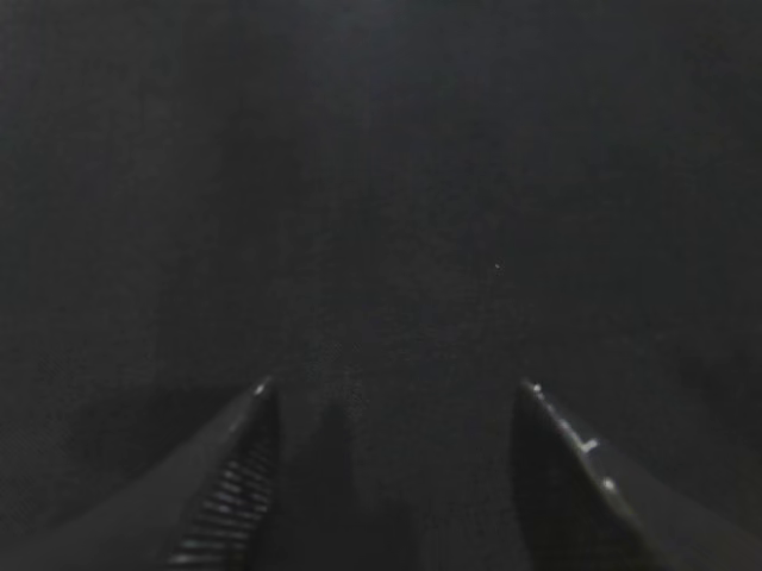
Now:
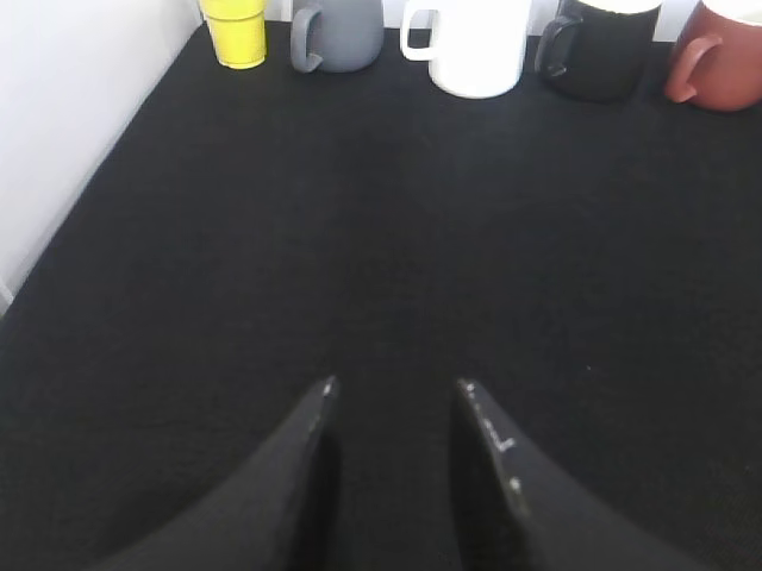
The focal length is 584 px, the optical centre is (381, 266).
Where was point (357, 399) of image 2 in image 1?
[263, 355]
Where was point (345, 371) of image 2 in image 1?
[244, 327]
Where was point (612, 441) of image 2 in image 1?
[530, 346]
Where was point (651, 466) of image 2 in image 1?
[571, 363]
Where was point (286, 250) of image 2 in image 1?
[151, 197]
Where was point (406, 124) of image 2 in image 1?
[268, 19]
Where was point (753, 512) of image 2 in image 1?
[670, 389]
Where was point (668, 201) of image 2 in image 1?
[561, 72]
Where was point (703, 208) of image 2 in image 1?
[596, 75]
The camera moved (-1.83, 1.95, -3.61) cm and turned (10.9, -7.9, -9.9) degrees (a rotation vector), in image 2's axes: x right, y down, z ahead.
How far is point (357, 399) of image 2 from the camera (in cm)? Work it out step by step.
Same point in image 1: (263, 355)
Lens distortion: small
Without the rotation = (263, 355) rotated by (-10.9, 7.9, 9.9) degrees = (318, 454)
Disparity in y = 454 - 399 = 55 px
Pixels from centre = 454 - 266 = 188 px
Depth = (focal length * move down - pixels from centre * move ahead) / disparity = (584 * 1.95 - 188 * (-3.61)) / 55 = (1138.8 - (-678.68)) / 55 = 1817.48 / 55 = 33.0 cm
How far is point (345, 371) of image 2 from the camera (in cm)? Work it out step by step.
Same point in image 1: (244, 327)
Lens distortion: small
Without the rotation = (244, 327) rotated by (-10.9, 7.9, 9.9) degrees = (305, 421)
Disparity in y = 421 - 371 = 50 px
Pixels from centre = 421 - 266 = 155 px
Depth = (focal length * move down - pixels from centre * move ahead) / disparity = (584 * 1.95 - 155 * (-3.61)) / 50 = (1138.8 - (-559.55)) / 50 = 1698.35 / 50 = 34.0 cm
